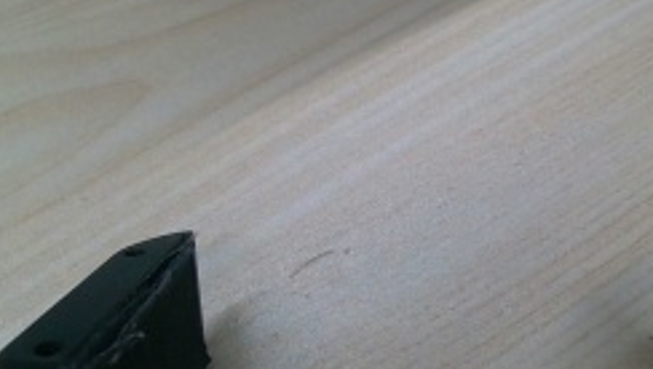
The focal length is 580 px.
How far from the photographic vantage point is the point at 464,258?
106 mm

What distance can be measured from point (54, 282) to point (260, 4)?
3.17 inches

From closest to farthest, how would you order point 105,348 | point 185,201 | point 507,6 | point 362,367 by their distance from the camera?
point 105,348
point 362,367
point 185,201
point 507,6

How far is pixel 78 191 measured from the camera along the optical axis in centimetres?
12.1

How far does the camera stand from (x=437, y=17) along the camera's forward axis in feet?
0.465

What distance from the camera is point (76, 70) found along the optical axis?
0.458ft

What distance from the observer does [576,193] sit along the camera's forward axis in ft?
0.367

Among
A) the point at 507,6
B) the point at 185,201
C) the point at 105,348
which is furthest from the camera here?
the point at 507,6

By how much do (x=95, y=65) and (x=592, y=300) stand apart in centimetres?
11.9

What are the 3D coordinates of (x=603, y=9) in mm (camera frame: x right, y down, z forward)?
(68, -43, 140)

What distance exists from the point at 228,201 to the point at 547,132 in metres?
0.068

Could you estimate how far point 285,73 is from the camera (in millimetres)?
135

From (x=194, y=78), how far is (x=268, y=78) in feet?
0.055

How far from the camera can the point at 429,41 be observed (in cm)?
13.7

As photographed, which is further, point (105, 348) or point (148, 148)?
point (148, 148)

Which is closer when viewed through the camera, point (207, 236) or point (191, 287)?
point (191, 287)

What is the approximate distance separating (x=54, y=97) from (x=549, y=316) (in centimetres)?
11.4

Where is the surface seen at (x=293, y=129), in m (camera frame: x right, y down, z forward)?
(-0.007, -0.011, 0.126)

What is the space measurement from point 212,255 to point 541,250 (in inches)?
2.44

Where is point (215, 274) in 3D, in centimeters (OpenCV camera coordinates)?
(-2.0, 1.7, 10.8)

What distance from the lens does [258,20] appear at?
145 millimetres

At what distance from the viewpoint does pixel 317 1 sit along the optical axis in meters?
0.147

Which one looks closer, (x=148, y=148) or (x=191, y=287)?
(x=191, y=287)
